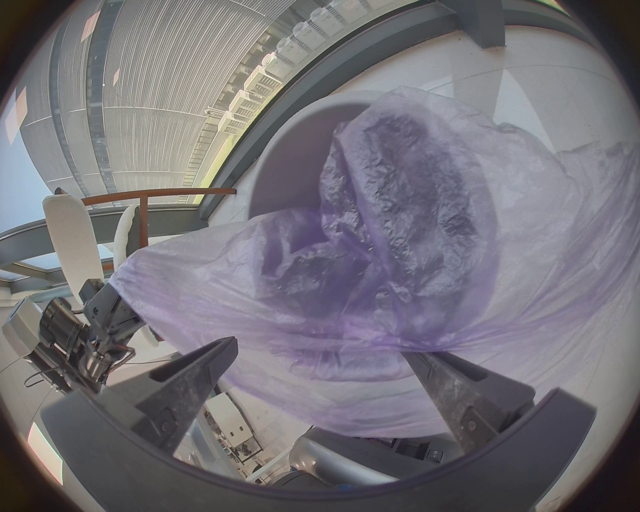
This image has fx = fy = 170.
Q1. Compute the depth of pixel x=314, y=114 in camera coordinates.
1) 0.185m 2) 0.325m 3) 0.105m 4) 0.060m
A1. 3)

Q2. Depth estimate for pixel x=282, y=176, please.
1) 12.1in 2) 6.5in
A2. 2)

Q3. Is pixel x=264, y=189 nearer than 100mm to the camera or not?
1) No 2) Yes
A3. 1)

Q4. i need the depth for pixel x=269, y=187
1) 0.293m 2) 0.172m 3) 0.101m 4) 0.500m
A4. 2)

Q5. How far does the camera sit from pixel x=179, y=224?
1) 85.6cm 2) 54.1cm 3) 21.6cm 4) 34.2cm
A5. 1)

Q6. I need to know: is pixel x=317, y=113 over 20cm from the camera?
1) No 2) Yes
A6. 1)

